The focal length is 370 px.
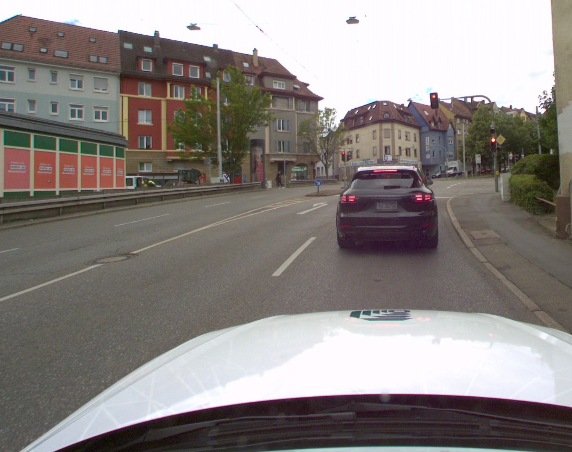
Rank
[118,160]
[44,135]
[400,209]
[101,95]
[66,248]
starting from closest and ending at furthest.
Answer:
[400,209], [66,248], [44,135], [118,160], [101,95]

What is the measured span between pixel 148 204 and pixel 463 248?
16619 millimetres

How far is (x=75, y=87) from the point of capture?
4702 centimetres

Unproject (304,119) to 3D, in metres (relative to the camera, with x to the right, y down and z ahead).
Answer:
(2.90, -15.43, 54.04)

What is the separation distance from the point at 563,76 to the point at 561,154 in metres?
1.55

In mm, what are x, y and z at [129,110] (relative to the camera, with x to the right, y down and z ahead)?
(-18189, -14100, 48980)

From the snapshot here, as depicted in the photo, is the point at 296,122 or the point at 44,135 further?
the point at 296,122

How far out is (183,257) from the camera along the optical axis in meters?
7.49

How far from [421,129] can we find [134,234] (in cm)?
7293

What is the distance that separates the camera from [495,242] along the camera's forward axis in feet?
21.9

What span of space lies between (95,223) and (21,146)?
538cm

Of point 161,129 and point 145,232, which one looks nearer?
point 145,232

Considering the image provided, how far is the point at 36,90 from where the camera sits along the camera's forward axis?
4554 cm

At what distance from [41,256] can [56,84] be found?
4534 centimetres

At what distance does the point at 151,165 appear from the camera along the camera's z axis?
50494 mm

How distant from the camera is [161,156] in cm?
5072

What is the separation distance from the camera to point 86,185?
19.9 m

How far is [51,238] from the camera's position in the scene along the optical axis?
11193mm

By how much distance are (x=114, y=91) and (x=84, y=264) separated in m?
46.7

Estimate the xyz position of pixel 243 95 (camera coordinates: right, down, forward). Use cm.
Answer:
(-347, -1131, 3307)

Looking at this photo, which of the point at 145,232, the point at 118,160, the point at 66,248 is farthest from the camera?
the point at 118,160

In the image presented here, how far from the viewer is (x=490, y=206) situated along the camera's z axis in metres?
11.5

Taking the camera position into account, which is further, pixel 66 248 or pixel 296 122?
pixel 296 122
